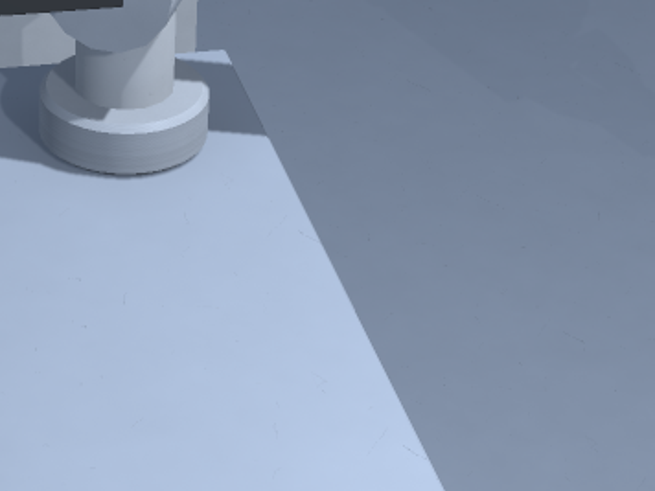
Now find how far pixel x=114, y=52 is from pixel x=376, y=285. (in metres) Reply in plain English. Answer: It's about 1.36 m.
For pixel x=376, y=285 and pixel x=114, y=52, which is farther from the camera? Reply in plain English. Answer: It would be pixel x=376, y=285.
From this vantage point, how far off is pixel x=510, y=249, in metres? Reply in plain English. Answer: About 2.81 m from the camera.
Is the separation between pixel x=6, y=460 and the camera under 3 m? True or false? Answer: true
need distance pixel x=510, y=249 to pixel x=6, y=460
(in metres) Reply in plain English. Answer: They're about 1.67 m apart.
